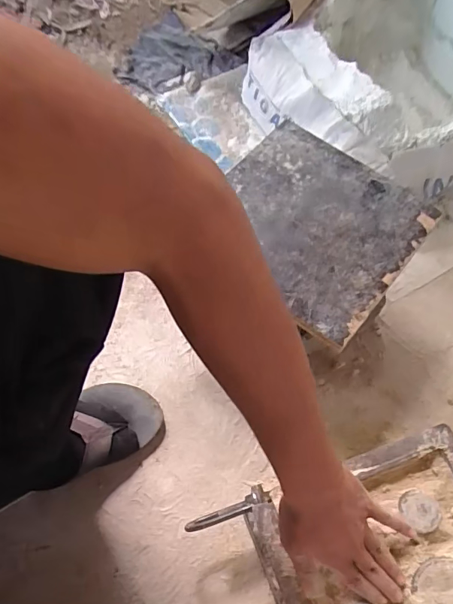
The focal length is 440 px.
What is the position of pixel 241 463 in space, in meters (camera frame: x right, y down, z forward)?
(0.020, 0.220, 0.568)

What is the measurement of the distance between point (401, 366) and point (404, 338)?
1.82 inches

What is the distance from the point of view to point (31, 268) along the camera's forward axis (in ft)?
0.84

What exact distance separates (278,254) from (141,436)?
295mm

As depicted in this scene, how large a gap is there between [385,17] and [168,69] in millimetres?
432

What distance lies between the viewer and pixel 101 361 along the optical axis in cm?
63.6

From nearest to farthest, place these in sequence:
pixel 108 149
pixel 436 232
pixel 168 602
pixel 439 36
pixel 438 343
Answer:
1. pixel 108 149
2. pixel 168 602
3. pixel 438 343
4. pixel 436 232
5. pixel 439 36

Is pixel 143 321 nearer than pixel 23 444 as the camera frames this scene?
No

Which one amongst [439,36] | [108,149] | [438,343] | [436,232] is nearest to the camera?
[108,149]

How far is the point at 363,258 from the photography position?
532 mm

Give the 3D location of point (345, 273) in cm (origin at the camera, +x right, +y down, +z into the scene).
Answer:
(13.7, -2.9, 52.0)

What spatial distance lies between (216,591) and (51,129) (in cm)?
52.3

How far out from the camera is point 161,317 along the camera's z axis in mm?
675

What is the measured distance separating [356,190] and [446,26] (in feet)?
2.05

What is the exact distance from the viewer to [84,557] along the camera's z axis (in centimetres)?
51.4

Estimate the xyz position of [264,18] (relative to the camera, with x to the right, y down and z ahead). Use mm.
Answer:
(69, -483, 875)

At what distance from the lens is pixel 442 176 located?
2.481 ft

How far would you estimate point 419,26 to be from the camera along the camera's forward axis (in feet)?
3.26

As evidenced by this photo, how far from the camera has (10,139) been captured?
6.96 inches

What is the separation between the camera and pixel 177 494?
54.8cm

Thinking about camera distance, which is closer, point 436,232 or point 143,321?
point 143,321

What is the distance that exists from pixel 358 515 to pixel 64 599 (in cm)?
37.7

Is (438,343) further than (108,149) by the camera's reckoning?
Yes
